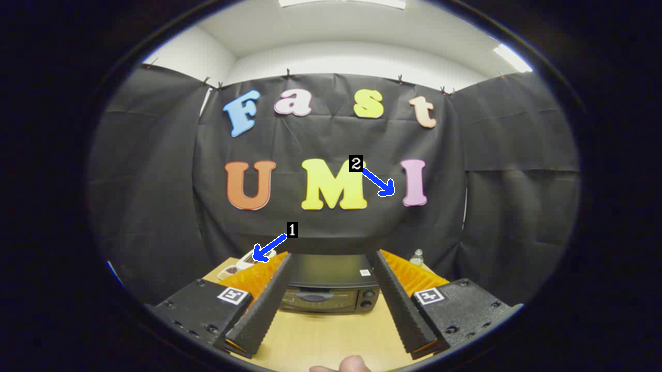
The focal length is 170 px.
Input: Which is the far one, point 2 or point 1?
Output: point 2
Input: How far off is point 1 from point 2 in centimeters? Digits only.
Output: 80
